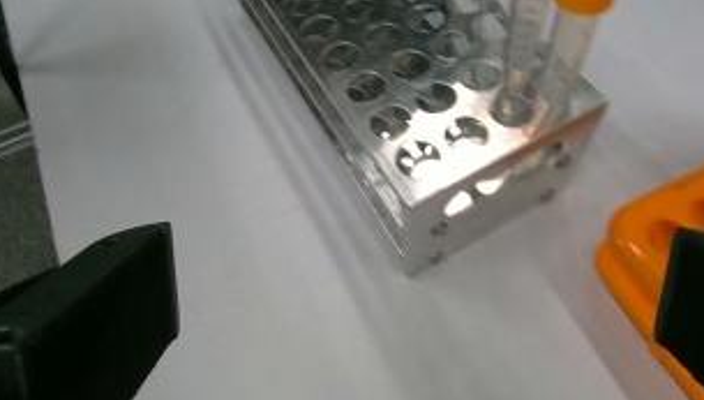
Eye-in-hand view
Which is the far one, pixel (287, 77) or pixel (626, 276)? pixel (287, 77)
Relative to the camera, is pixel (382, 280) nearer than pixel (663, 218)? nope
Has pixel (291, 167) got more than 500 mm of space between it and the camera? nope
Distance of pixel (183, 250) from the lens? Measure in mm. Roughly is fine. ~282 mm
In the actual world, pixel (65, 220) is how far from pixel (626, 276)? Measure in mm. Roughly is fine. ~303 mm
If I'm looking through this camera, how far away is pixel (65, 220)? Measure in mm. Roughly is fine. ~300 mm
